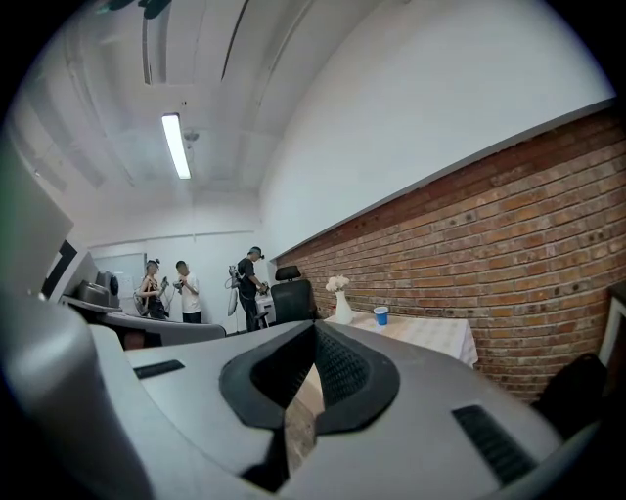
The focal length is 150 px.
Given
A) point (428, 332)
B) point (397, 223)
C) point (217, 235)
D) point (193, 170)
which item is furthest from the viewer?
point (217, 235)

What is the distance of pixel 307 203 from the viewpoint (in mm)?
1463

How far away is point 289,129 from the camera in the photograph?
1685 millimetres

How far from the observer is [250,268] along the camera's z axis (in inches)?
83.56

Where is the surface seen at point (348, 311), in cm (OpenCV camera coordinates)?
(20.8, 37.1, 83.6)

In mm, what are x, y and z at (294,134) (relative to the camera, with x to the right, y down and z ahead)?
(-237, -1427, 1551)

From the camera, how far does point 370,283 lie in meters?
1.075

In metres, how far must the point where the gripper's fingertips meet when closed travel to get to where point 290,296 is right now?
1.791

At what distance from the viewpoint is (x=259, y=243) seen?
3133 millimetres

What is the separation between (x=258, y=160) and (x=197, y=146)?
1075mm

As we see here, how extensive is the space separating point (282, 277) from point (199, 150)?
240.0 centimetres

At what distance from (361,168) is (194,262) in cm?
318.1

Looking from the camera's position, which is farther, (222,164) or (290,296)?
(222,164)

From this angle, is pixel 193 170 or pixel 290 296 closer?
pixel 290 296

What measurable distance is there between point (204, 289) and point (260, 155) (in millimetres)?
2698

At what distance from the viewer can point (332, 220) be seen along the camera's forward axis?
46.01 inches

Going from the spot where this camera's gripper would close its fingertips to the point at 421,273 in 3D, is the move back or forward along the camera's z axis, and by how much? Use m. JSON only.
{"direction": "forward", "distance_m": 0.634}

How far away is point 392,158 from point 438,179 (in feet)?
0.883

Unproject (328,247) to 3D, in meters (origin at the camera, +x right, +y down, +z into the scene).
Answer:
(0.143, -0.018, 1.490)

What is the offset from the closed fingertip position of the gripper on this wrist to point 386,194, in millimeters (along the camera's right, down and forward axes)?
(410, -356, 636)

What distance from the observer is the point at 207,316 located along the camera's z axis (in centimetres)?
232.8

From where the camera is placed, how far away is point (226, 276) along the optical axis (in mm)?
2670

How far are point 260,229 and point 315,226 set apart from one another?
2.201 metres

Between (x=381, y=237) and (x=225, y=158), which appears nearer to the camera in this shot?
(x=381, y=237)

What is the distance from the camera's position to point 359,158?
85.0 cm

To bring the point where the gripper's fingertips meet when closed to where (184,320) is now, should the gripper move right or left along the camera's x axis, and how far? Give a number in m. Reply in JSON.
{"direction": "left", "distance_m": 2.131}

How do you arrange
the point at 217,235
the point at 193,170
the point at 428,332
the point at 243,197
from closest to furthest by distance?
the point at 428,332 → the point at 193,170 → the point at 217,235 → the point at 243,197
